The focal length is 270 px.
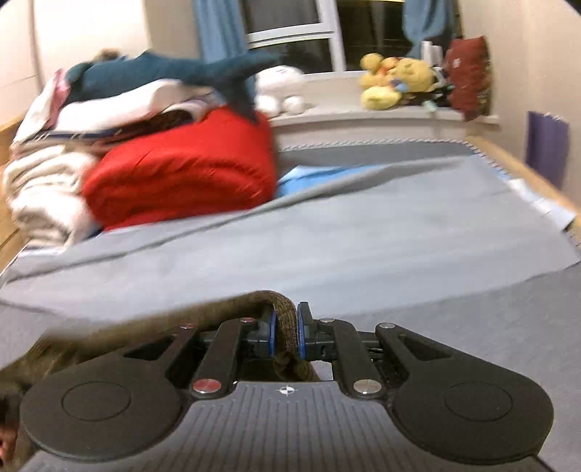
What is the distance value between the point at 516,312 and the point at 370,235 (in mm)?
333

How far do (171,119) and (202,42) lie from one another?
1014 mm

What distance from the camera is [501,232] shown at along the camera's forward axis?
47.9cm

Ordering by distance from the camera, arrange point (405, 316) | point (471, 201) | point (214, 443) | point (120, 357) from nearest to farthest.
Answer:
point (214, 443) < point (120, 357) < point (405, 316) < point (471, 201)

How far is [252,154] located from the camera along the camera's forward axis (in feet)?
2.183

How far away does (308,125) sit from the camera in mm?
1037

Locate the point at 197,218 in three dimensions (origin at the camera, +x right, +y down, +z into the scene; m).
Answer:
(-0.250, -0.065, 0.691)

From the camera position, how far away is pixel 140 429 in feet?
0.127

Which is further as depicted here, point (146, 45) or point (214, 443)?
point (146, 45)

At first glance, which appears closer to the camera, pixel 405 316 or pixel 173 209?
pixel 405 316

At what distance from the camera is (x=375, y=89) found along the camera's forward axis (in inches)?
37.76

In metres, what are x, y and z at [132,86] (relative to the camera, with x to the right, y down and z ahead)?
(-0.524, -0.511, 0.674)

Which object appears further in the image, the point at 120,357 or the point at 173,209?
the point at 173,209

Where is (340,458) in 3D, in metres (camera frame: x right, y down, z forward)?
(0.008, 0.038, 0.037)

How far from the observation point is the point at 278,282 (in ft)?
1.594

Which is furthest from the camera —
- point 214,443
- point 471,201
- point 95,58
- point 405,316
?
point 95,58

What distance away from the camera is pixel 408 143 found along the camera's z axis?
0.972 meters

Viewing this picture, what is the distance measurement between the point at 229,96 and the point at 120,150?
36.6 centimetres

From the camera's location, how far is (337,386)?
0.191 feet

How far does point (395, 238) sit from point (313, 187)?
0.258 meters

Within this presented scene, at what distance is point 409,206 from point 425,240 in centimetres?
13.0

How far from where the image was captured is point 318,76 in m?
1.563

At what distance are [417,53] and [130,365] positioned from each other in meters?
1.695
